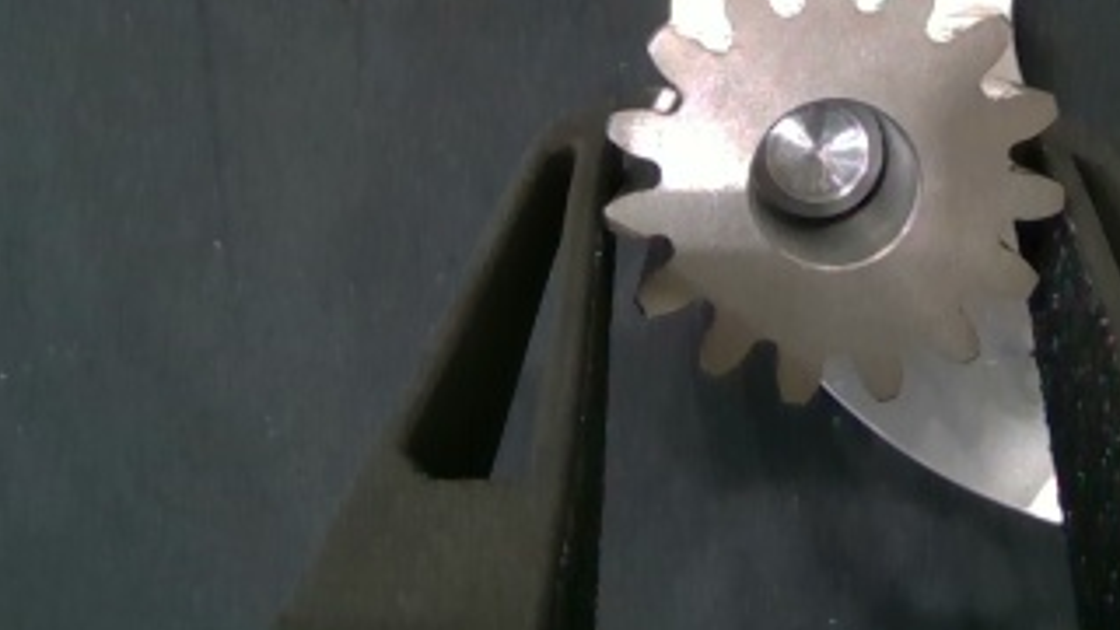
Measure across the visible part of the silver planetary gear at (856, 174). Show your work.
Real size ≈ 3.3 cm
Endpoints: (658, 182), (1021, 168)
Size in the image = √((1021 − 658)² + (182 − 168)²) = 363 px
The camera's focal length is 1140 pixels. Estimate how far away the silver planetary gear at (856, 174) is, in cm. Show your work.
Distance from the camera = focal length × real size ÷ size in the image = 1140 × 3.3 ÷ 363 = 10.4 cm
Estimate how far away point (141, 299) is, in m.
0.160
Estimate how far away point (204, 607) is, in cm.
16.2
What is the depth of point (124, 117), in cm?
15.9
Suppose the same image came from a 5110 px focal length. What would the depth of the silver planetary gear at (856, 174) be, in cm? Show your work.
Distance from the camera = focal length × real size ÷ size in the image = 5110 × 3.3 ÷ 363 = 46.5 cm
